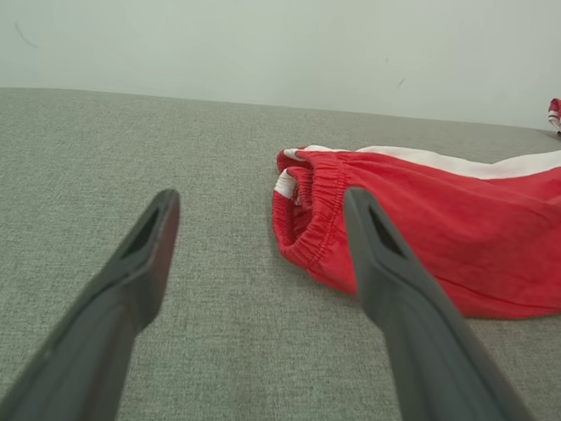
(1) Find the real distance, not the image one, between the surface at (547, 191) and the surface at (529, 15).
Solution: 43.7 cm
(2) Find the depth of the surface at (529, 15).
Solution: 58.1 cm
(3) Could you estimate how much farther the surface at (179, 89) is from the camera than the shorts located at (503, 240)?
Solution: 35.5 cm
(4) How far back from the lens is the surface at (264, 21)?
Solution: 53.8 cm
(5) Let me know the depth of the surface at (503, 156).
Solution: 40.0 cm
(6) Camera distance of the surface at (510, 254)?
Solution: 22.3 cm
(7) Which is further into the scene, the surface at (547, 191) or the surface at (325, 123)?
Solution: The surface at (325, 123)
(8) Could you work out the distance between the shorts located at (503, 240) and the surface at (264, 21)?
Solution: 43.9 cm
